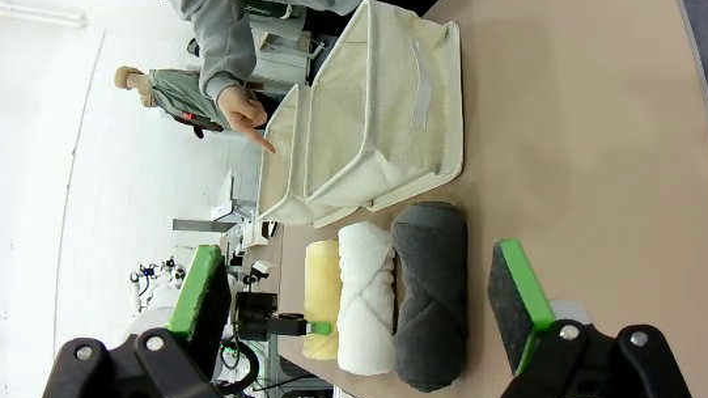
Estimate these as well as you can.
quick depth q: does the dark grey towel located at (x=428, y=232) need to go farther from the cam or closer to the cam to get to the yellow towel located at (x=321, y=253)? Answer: farther
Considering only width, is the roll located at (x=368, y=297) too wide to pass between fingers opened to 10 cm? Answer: Nope
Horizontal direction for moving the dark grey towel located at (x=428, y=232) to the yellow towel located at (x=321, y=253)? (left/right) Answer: left
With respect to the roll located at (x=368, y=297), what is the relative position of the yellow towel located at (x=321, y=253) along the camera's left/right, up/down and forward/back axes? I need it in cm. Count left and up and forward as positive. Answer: +8.3, +0.9, +20.5
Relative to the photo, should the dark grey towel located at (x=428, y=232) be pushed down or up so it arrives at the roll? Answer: down
